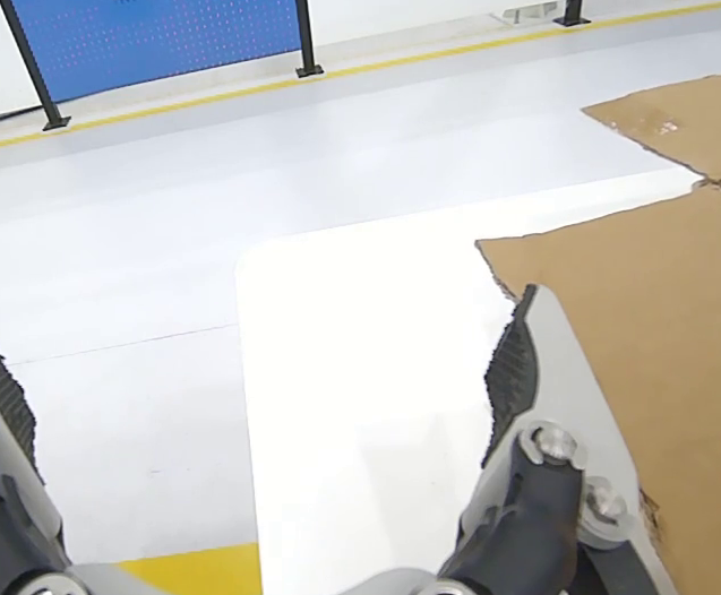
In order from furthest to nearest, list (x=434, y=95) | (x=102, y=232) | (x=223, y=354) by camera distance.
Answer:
(x=434, y=95)
(x=102, y=232)
(x=223, y=354)

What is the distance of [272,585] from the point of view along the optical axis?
303 millimetres

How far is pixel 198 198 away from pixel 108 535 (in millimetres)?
1249

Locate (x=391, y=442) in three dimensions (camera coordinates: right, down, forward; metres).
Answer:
(0.019, 0.096, 0.378)

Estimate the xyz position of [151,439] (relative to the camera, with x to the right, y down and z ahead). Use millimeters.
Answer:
(-463, 322, 1169)

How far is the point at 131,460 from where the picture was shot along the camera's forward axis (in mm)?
1130

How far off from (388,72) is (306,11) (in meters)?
0.519

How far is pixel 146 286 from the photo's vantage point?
1.561 metres

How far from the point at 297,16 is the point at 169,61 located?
695 mm

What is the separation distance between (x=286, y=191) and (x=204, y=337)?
2.429 feet

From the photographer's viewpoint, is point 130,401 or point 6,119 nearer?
point 130,401

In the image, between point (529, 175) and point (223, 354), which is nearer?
point (223, 354)

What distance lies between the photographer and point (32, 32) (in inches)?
91.69

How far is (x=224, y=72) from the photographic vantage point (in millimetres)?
2945

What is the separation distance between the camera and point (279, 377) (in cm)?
42.2

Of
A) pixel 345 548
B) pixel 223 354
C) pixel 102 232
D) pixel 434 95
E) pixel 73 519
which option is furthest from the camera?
pixel 434 95

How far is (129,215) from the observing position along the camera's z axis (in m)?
1.857

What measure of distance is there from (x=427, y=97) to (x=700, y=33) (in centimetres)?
145.7

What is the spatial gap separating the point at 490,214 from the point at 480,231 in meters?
0.029

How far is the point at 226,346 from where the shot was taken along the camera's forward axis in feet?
4.524

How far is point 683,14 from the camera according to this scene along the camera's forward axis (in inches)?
122.06

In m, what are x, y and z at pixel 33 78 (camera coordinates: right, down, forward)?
(-1.660, -1.130, 2.450)

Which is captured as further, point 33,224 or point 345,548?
point 33,224
